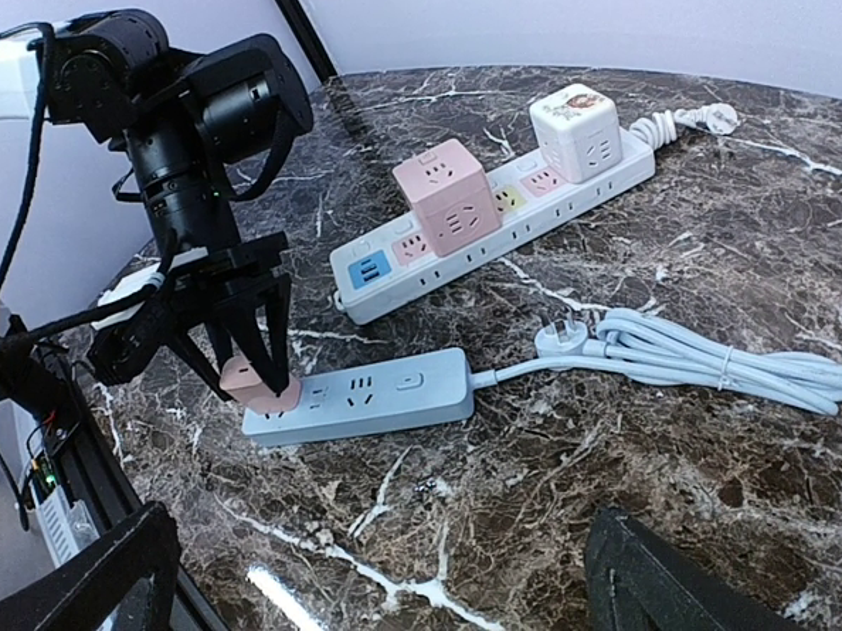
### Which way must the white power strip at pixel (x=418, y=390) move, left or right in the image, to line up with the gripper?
Left.

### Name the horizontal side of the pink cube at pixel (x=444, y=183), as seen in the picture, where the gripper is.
Left.

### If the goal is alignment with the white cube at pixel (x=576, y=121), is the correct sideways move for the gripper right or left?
Right.

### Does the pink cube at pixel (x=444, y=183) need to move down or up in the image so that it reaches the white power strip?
Down.

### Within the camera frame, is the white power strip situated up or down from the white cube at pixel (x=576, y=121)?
Down.

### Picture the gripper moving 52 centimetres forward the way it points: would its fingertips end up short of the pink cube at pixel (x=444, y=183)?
Nope.

